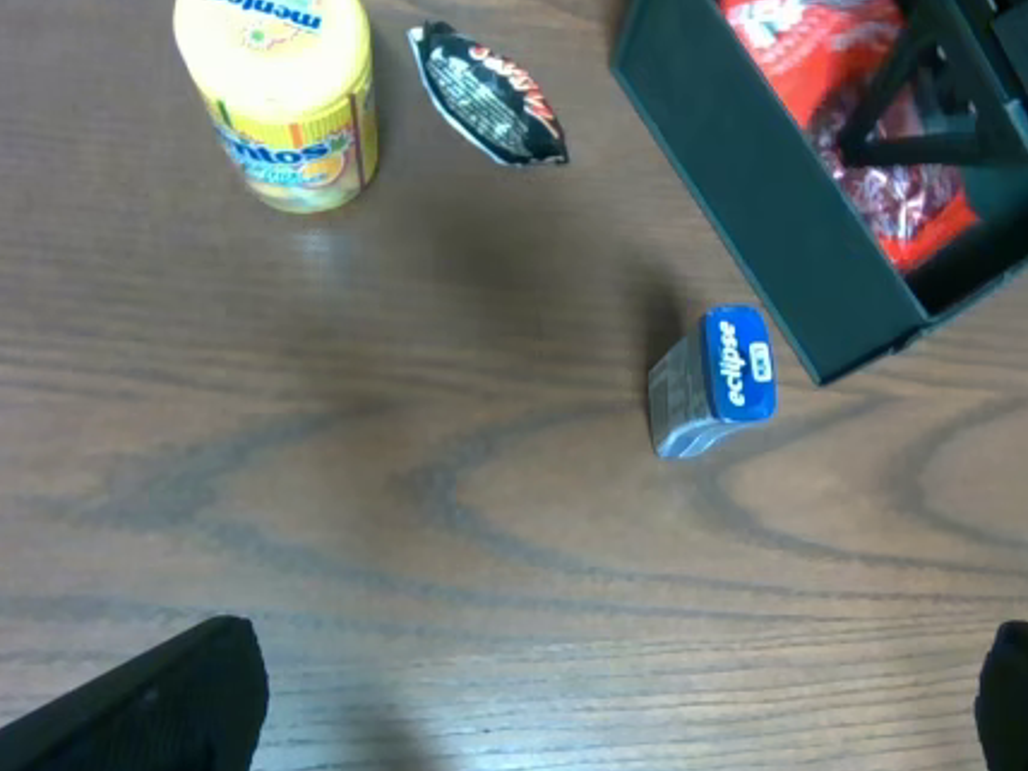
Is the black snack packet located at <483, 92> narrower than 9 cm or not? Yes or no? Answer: Yes
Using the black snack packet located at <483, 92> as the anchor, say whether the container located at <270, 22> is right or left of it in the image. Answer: left
